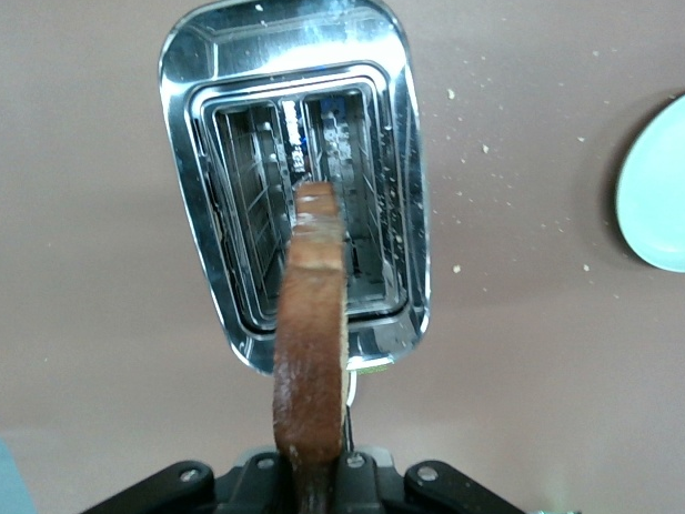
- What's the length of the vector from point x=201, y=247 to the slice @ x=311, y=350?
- 17.9 cm
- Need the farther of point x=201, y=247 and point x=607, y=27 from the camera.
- point x=607, y=27
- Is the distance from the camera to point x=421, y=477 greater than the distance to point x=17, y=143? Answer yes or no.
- no
